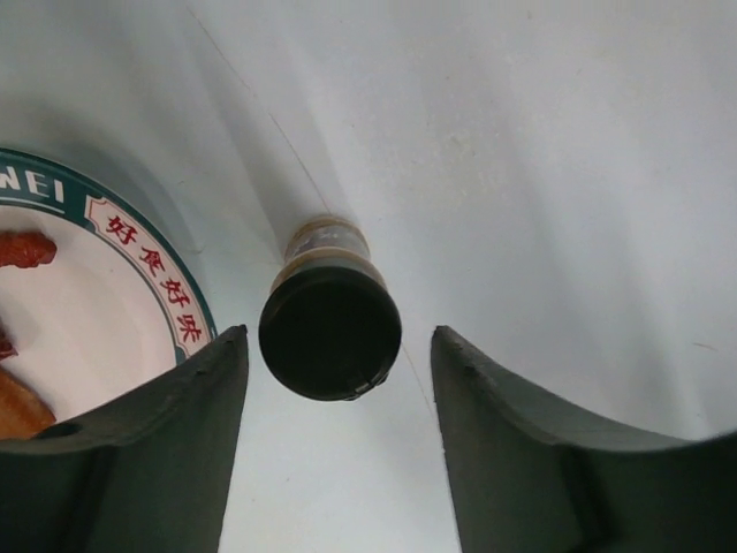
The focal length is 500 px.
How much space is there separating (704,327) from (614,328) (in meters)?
0.049

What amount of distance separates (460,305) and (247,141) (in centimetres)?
13.0

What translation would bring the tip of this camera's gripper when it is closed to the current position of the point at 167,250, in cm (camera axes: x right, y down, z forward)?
(-7.6, -3.0, 5.7)

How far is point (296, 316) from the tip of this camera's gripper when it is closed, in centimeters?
2.0

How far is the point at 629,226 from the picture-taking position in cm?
24.9

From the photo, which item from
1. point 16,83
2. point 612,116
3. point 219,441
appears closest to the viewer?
point 219,441

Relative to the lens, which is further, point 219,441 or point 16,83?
point 16,83

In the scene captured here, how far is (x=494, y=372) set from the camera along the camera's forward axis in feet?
0.350

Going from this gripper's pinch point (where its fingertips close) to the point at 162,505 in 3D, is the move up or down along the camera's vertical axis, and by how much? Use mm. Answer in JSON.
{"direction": "down", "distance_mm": 17}

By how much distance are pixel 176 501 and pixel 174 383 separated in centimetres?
2.4

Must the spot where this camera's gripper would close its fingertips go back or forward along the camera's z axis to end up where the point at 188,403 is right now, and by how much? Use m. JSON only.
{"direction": "back", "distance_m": 0.059}

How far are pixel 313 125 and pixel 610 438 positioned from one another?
186 millimetres

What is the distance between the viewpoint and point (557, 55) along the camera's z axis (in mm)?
225

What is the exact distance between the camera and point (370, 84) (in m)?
0.220

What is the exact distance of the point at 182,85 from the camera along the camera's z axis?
21.2 centimetres

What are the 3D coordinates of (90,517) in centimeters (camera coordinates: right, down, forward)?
(-3.3, 2.8, 5.6)

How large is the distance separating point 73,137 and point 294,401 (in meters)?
0.163

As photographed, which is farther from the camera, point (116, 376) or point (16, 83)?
point (116, 376)

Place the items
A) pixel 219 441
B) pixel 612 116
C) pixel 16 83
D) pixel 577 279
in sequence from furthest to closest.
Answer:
pixel 577 279 > pixel 612 116 > pixel 16 83 > pixel 219 441

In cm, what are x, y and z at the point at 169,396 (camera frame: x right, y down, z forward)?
(-3.7, 2.3, 9.1)

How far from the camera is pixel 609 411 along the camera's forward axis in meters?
0.277

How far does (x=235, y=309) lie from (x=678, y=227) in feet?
0.732

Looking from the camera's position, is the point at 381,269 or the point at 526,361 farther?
the point at 526,361

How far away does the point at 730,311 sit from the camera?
0.267 m

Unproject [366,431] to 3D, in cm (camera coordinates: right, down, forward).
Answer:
(-0.1, 8.3, 26.6)

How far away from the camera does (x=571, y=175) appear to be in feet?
0.786

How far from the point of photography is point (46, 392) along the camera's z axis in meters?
0.236
